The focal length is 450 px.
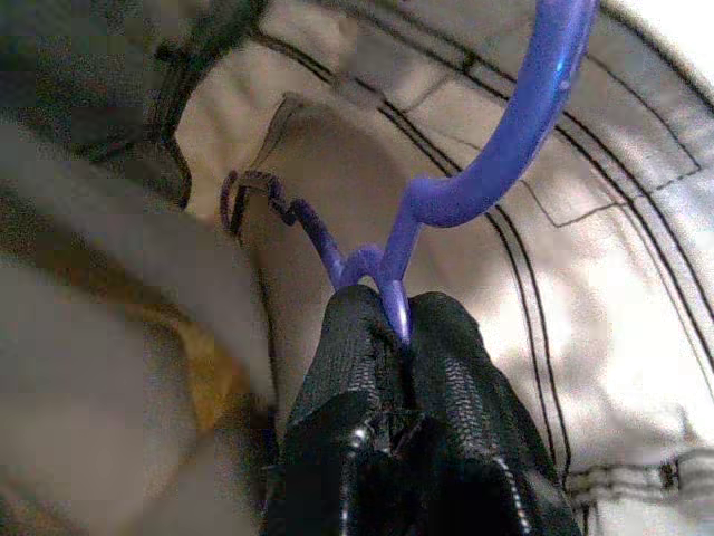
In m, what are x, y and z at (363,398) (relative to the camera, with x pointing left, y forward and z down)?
(-0.001, 0.061, 0.018)

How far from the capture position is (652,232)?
0.137m

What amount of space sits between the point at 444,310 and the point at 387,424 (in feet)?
0.089

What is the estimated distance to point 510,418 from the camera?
61 mm

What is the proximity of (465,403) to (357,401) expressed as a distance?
0.049 ft

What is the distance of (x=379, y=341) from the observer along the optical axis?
72 mm

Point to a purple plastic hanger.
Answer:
[502, 144]

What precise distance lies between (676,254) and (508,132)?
10.3 cm

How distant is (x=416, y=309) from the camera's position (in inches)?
3.26

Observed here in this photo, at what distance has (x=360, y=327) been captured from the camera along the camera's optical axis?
7.5 cm

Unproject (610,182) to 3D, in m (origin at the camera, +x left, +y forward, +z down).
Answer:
(-0.077, 0.134, -0.025)

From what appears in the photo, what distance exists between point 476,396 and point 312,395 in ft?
0.076

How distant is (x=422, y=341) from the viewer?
0.074m

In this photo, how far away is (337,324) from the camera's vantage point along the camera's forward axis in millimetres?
78

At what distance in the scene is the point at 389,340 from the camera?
0.074 meters
